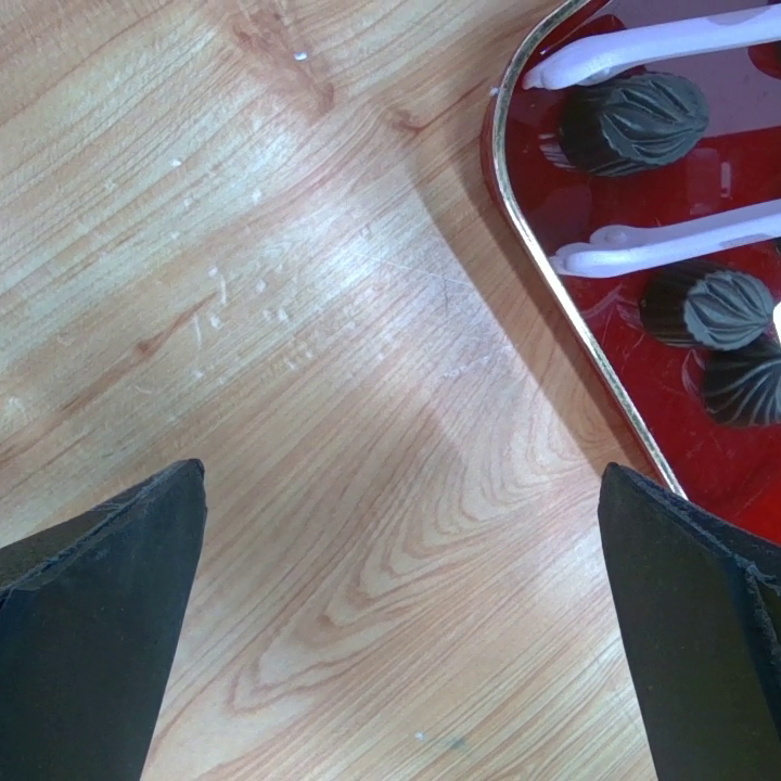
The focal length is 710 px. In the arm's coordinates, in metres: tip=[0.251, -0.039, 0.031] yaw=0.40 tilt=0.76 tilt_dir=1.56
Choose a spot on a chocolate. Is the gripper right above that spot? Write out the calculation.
Chocolate: pixel (705, 302)
Going straight down, the gripper lands at: (364, 454)
Gap right in the image ≈ 0.087 m
Gap up in the image ≈ 0.037 m
Image right, in the arm's axes = (cos(yaw), sin(yaw)) = (cos(0.40), sin(0.40)) = (0.921, 0.389)
Image up, in the arm's axes = (-sin(yaw), cos(yaw)) = (-0.389, 0.921)
Move = gap right · image right + gap up · image up = 0.087 · (0.921, 0.389) + 0.037 · (-0.389, 0.921) = (0.066, 0.068) m
Goal = tip + move = (0.251, -0.039) + (0.066, 0.068) = (0.317, 0.029) m
Distance to move = √(0.066² + 0.068²) = 0.095 m
Lined up (within 0.02 m)? 0.095 ≥ 0.02, so no
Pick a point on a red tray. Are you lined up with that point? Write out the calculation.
Red tray: pixel (772, 475)
Going straight down, the gripper lands at: (364, 454)
Gap right in the image ≈ 0.136 m
Gap up in the image ≈ -0.020 m
Image right, in the arm's axes = (cos(yaw), sin(yaw)) = (cos(0.40), sin(0.40)) = (0.921, 0.389)
Image up, in the arm's axes = (-sin(yaw), cos(yaw)) = (-0.389, 0.921)
Move = gap right · image right + gap up · image up = 0.136 · (0.921, 0.389) + (-0.020) · (-0.389, 0.921) = (0.133, 0.034) m
Goal = tip + move = (0.251, -0.039) + (0.133, 0.034) = (0.384, -0.005) m
Distance to move = √(0.133² + 0.034²) = 0.137 m
Lined up (within 0.02 m)? 0.137 ≥ 0.02, so no
